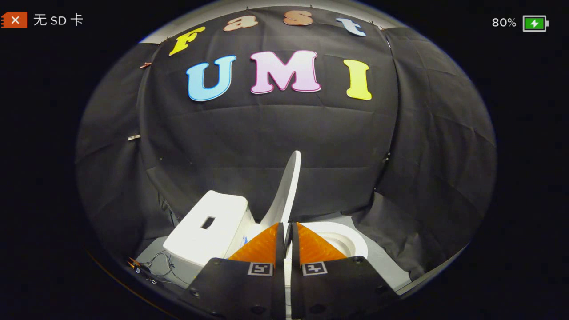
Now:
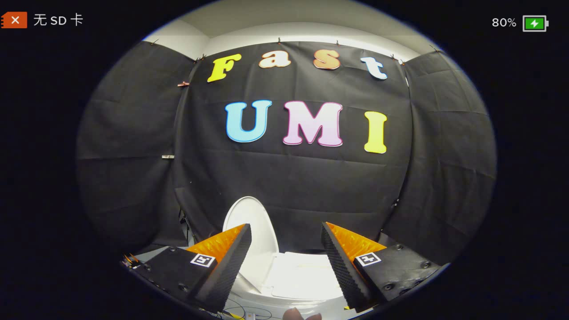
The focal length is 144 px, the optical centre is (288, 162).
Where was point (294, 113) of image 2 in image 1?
[262, 62]
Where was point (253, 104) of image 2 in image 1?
[216, 61]
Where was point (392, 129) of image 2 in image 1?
[376, 78]
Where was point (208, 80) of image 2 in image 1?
[170, 53]
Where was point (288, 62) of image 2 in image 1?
[255, 22]
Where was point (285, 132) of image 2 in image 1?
[253, 81]
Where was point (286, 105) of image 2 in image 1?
[252, 56]
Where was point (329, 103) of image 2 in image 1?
[301, 51]
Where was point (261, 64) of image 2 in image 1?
[226, 28]
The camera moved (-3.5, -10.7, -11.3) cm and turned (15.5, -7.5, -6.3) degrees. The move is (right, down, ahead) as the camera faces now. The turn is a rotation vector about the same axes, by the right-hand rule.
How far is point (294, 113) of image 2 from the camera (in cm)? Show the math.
In image 1: (262, 62)
Lens distortion: too large to triangulate
Depth by eye ≈ 87.2 cm
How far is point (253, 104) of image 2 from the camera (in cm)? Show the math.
In image 1: (216, 61)
Lens distortion: too large to triangulate
Depth by eye ≈ 90.0 cm
